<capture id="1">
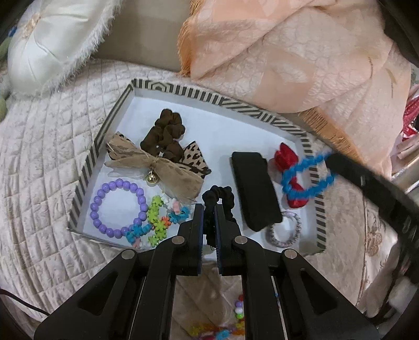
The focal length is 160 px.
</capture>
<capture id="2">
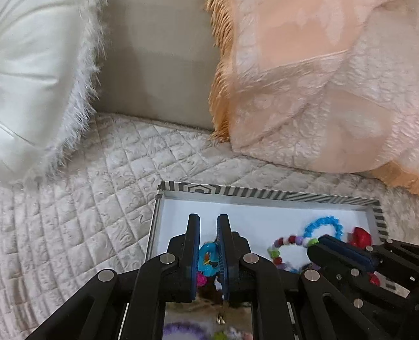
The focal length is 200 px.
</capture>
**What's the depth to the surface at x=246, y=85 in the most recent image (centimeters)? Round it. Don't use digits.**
twenty centimetres

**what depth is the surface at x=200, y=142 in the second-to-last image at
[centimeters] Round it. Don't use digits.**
twenty-three centimetres

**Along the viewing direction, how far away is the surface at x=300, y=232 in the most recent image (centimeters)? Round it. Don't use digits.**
twenty-three centimetres

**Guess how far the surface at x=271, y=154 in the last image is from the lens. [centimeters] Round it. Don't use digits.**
twenty-nine centimetres

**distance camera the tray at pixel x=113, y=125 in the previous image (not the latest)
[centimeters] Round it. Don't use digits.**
eighteen centimetres

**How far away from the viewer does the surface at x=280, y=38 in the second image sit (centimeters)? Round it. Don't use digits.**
sixteen centimetres

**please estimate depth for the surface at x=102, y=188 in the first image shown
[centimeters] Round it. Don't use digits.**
fifteen centimetres

